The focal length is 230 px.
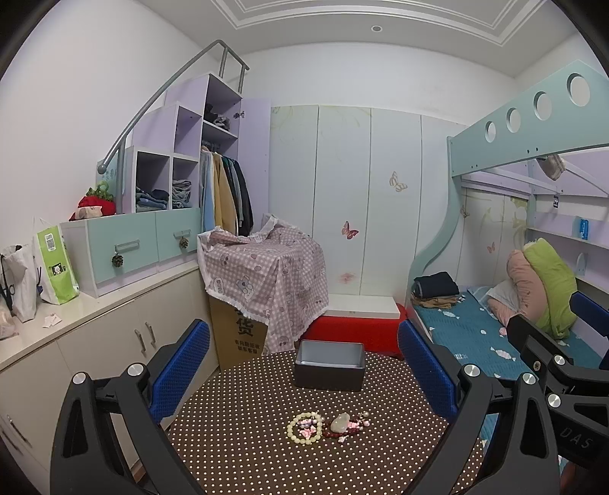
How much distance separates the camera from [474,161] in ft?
3.607

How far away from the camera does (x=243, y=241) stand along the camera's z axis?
4.619ft

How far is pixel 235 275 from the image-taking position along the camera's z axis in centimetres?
113.9

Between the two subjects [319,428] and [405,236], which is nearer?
[319,428]

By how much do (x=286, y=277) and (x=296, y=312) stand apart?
221 mm

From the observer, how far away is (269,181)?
5.872 feet

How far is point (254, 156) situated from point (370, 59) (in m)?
1.360

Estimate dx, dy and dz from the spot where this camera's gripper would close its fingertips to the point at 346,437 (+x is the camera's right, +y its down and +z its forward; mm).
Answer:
(71, 280, 182)

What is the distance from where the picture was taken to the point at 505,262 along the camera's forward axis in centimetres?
151.1

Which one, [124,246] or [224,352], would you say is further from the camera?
[224,352]

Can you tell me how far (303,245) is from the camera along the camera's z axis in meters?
1.513

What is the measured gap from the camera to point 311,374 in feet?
1.442

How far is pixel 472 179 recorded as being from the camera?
1.441 meters

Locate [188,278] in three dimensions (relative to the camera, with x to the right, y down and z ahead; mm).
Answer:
(-588, 117, 1082)

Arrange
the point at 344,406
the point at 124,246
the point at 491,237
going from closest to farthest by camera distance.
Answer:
the point at 344,406
the point at 124,246
the point at 491,237

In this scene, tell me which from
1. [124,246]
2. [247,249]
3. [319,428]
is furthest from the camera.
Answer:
[247,249]

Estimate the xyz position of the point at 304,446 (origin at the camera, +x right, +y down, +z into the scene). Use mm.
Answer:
(-1, 320, 298)

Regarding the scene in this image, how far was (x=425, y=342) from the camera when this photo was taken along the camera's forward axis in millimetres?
88

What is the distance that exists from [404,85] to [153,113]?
6.108 ft

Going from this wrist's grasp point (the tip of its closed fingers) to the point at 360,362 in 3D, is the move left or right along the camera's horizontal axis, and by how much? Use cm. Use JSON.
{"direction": "right", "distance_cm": 11.2}

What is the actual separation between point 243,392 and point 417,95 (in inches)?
85.91

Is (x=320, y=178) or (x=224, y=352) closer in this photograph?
(x=224, y=352)

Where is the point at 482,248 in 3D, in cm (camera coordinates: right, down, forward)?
(147.2, -5.4, 155.0)

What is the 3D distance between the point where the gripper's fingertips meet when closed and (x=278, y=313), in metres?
0.961

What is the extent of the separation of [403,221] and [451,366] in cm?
177.1

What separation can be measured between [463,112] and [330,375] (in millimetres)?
2166

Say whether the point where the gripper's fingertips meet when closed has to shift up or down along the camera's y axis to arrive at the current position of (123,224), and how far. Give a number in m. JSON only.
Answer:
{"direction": "up", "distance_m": 0.161}
